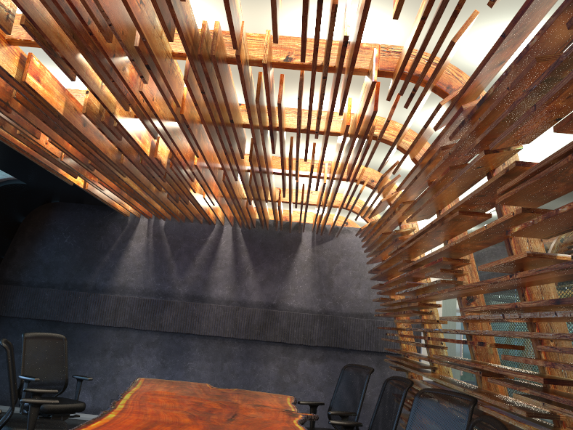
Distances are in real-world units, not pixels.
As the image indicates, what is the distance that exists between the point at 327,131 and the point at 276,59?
0.89 m

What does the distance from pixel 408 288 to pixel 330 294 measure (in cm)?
343

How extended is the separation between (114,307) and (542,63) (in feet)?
27.7

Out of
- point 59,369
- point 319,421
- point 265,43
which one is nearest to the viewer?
point 265,43

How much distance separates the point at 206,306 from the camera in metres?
9.83

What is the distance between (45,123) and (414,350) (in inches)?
206

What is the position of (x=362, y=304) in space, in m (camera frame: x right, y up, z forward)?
(1.15, -1.33, 9.84)

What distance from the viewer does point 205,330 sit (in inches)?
385

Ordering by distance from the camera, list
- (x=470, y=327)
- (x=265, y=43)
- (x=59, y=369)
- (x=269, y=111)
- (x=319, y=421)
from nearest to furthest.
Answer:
(x=265, y=43), (x=269, y=111), (x=470, y=327), (x=59, y=369), (x=319, y=421)

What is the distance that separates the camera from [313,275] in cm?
992

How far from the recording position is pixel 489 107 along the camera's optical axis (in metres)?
3.03

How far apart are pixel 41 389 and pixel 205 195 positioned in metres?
2.75

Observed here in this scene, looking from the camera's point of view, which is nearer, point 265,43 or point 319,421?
point 265,43

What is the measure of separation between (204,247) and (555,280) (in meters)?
7.37

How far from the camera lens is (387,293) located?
25.3 ft

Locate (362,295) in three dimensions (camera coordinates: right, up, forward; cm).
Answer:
(115, -119, 986)

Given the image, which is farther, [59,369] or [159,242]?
[159,242]

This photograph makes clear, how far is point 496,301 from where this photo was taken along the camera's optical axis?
717 centimetres

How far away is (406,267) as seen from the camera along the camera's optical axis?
587 centimetres

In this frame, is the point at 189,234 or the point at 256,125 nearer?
the point at 256,125

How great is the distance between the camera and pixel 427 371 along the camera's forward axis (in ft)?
21.3

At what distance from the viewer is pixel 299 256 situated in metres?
9.96

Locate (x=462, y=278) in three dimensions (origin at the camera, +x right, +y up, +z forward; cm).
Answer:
(135, -48, 496)
